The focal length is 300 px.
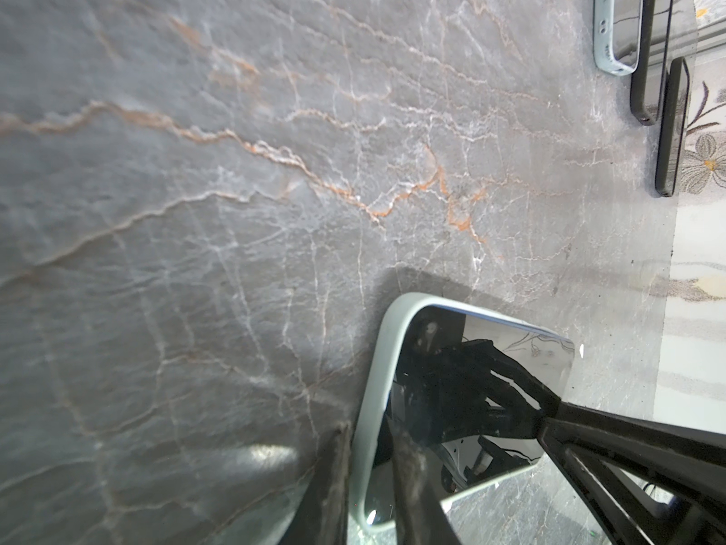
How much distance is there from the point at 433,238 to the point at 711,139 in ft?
2.532

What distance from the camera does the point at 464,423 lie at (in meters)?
0.129

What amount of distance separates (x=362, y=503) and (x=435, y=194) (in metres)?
0.103

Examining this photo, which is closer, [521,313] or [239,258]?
[239,258]

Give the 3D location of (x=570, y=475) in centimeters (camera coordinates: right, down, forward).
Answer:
(10.9, 10.0, 16.0)

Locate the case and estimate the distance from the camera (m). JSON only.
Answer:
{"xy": [373, 377], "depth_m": 0.102}

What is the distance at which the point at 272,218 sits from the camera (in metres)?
0.079

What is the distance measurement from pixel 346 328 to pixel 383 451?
0.135 feet

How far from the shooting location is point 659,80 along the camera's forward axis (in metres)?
0.304

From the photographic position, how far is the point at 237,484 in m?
0.080

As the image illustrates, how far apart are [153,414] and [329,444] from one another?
1.94 inches

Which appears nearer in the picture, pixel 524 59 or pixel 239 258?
pixel 239 258

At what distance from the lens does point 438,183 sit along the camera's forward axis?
118 mm

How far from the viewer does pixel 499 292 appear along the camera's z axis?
0.155 metres

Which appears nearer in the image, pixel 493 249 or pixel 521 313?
pixel 493 249

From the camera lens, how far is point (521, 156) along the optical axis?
0.518 feet

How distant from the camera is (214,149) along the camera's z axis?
6.9 centimetres

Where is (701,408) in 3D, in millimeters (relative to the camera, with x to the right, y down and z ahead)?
(597, 223, 530)
